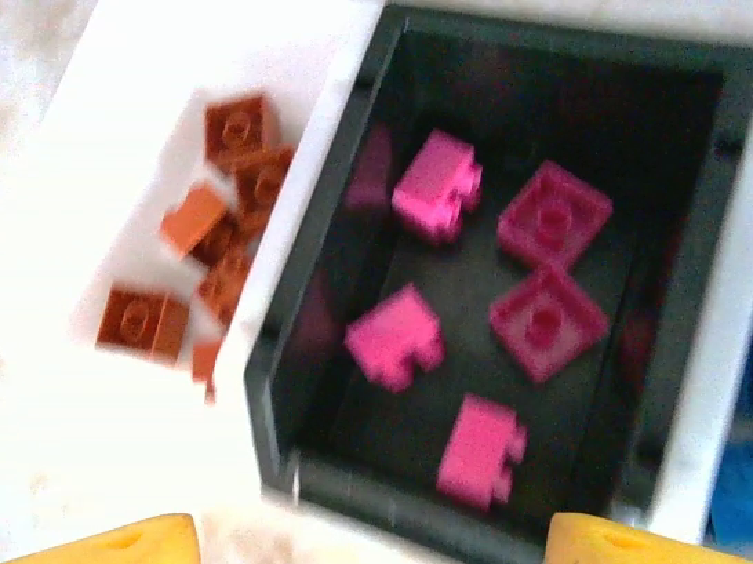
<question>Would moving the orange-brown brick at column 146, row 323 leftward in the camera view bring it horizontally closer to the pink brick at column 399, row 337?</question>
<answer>No.</answer>
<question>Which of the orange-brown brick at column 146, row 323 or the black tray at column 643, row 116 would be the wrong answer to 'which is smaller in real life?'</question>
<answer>The black tray.</answer>
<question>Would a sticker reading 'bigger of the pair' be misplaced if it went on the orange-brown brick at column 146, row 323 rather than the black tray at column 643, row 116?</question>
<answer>Yes.</answer>
